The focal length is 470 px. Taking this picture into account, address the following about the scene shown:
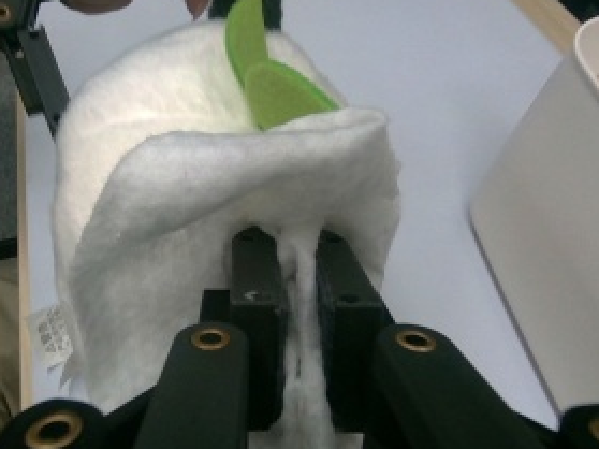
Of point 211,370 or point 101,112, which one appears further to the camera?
point 101,112

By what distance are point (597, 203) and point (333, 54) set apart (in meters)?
0.29

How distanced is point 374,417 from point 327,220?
0.163 feet

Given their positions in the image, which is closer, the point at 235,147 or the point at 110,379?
the point at 235,147

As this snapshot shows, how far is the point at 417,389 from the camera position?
0.06 meters

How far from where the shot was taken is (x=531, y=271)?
30.0 centimetres

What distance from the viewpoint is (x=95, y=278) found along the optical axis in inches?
3.73

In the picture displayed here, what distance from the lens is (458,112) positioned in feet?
1.42

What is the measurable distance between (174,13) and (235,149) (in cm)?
44.8

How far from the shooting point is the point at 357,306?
7.8 centimetres

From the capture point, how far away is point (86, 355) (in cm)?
10.4

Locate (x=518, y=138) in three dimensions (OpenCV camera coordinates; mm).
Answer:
(129, -51, 298)

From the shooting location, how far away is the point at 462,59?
472 mm

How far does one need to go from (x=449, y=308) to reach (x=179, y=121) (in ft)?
0.86

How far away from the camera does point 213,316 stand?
0.277 ft

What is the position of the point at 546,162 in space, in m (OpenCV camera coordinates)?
(0.134, -0.034, 0.275)
